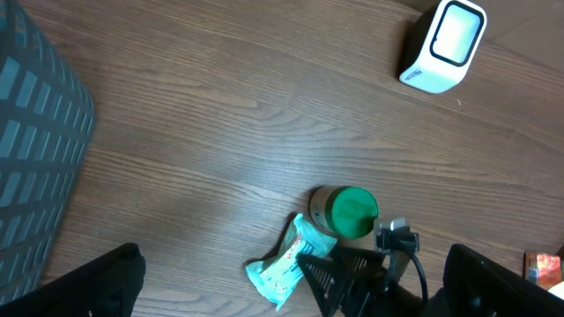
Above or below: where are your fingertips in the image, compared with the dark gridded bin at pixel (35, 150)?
Below
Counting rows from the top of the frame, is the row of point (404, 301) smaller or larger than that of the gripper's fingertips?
Larger
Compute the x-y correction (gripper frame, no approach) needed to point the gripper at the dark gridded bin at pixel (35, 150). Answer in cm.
21.4cm left / 2.8cm down
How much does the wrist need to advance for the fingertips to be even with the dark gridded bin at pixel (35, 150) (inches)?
About 6.0in
